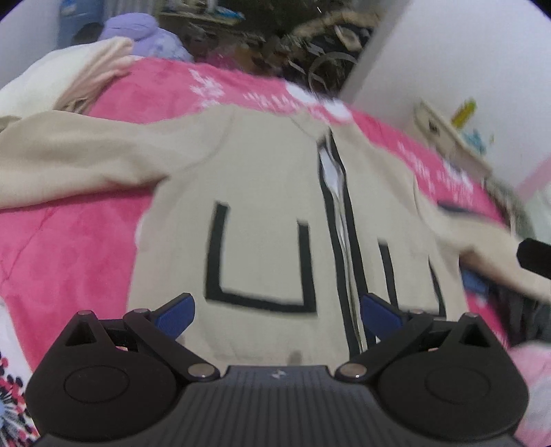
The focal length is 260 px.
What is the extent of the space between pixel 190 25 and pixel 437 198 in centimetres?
281.3

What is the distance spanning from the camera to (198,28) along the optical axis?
1928 millimetres

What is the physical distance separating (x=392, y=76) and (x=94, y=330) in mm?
1845

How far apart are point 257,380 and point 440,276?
1.426 feet

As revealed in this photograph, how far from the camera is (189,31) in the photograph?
6.394 ft

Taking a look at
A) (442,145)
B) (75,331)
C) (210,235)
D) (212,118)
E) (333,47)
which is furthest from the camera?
(333,47)

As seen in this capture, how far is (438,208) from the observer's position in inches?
20.81

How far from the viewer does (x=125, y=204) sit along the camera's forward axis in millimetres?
270

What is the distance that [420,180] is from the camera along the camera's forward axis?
60.0 cm

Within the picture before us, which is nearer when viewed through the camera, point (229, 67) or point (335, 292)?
point (335, 292)

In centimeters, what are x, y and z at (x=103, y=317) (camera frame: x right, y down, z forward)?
(-16.1, 7.6, 19.1)

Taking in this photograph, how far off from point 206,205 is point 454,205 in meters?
0.599

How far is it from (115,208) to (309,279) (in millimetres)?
244

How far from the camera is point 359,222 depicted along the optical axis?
15.19 inches

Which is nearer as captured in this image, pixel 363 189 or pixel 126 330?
pixel 126 330

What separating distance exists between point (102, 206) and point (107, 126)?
121mm

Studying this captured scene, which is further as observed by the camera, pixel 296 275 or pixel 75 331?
pixel 296 275

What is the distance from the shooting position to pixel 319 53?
1650 mm

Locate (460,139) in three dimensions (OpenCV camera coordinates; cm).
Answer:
(103.2, -54.6, 110.1)

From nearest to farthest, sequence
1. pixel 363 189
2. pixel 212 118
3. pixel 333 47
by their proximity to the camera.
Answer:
1. pixel 212 118
2. pixel 363 189
3. pixel 333 47

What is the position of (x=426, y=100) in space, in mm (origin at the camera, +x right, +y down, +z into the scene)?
(1026, -939, 1372)

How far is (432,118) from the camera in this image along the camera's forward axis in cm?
129.6

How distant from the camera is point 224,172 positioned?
334 mm
